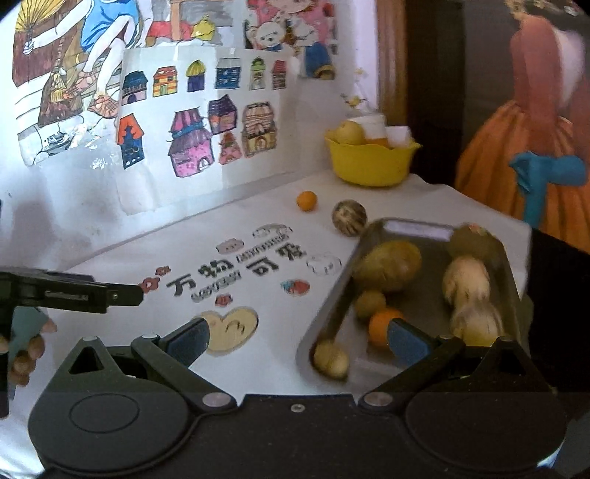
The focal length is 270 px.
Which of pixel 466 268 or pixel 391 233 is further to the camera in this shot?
pixel 391 233

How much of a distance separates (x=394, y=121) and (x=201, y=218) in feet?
1.623

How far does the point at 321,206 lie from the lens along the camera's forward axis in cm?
48.6

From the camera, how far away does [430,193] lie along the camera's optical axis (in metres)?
0.536

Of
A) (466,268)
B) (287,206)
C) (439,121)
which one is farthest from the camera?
(439,121)

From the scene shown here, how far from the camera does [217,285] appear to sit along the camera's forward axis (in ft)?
0.999

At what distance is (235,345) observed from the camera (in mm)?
233

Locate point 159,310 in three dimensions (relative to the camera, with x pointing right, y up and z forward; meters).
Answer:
(-0.149, -0.060, 0.267)

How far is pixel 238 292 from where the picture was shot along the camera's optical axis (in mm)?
295

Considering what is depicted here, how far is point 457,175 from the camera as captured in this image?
0.724 metres

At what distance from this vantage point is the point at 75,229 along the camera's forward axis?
318 millimetres

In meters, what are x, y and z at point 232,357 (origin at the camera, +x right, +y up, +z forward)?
(-0.055, -0.088, 0.221)

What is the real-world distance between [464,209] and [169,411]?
0.570 m

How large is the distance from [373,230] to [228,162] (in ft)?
0.911

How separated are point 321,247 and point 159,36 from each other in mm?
411

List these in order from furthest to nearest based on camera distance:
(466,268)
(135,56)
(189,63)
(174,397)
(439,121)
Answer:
(439,121) > (189,63) > (135,56) > (466,268) > (174,397)

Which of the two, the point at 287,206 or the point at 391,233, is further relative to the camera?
the point at 287,206

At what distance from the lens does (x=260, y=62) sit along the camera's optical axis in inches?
16.36

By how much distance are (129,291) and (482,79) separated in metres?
0.895

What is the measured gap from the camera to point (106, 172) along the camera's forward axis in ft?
1.071

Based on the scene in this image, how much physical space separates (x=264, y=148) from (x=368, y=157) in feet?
0.655

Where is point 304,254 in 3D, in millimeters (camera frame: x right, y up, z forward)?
(9, 0, 358)

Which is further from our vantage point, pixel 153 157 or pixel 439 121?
pixel 439 121
